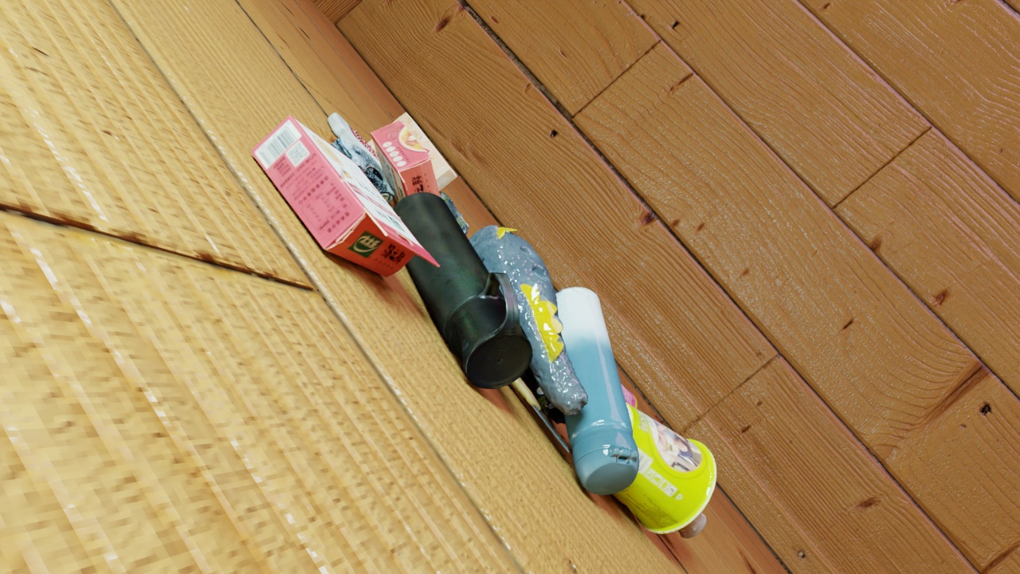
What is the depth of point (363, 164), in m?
0.834
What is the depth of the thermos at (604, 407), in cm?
73.7
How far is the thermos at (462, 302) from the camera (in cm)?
68.1
